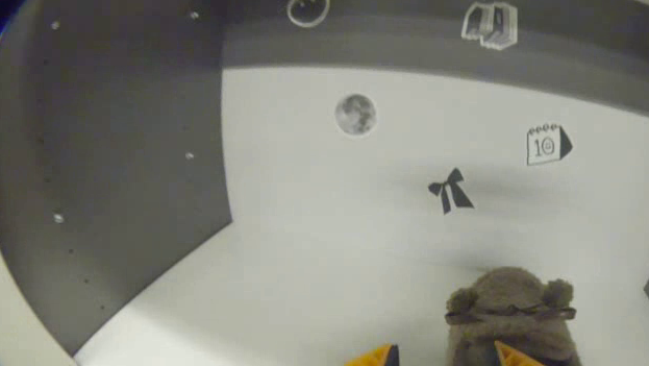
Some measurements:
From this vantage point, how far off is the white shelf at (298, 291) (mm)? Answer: 288 mm
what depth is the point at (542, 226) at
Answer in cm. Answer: 24.7 cm
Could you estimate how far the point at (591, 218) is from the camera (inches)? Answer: 8.7 in
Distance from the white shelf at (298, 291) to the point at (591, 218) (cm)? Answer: 27.8 cm
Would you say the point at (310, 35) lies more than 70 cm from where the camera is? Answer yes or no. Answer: no
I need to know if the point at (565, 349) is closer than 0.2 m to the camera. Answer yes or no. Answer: yes
